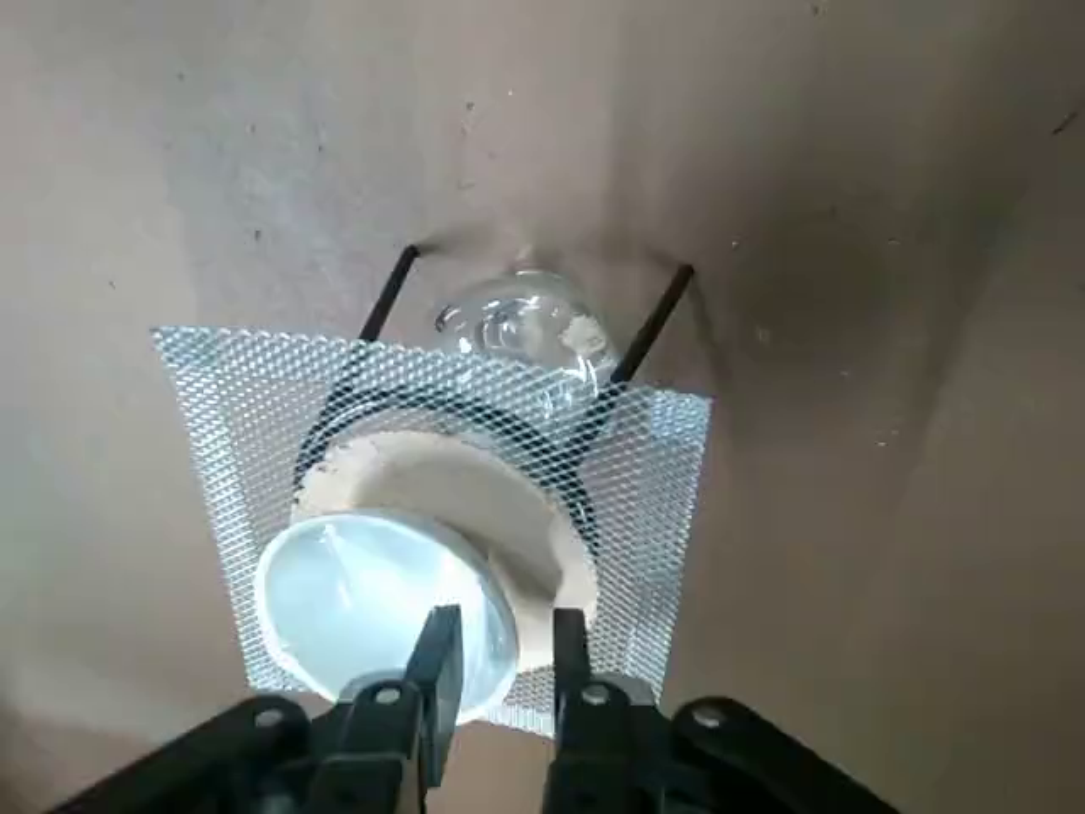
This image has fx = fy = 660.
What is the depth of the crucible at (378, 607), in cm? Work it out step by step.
Real span ≈ 6.4 cm
Opposite edges: (255, 596), (512, 619)
Span in the image = √((512 − 255)² + (619 − 596)²) = 258 px
Distance = focal length × real span / span in the image = 660 × 6.4 / 258 = 16.4 cm
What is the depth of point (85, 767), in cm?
56.9
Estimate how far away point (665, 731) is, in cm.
10.5
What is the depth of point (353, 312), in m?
0.288
